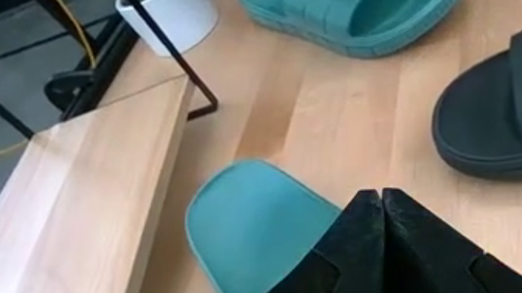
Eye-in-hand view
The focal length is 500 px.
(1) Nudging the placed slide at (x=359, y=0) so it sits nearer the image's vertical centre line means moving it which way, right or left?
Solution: left
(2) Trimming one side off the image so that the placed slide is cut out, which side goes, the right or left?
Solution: right
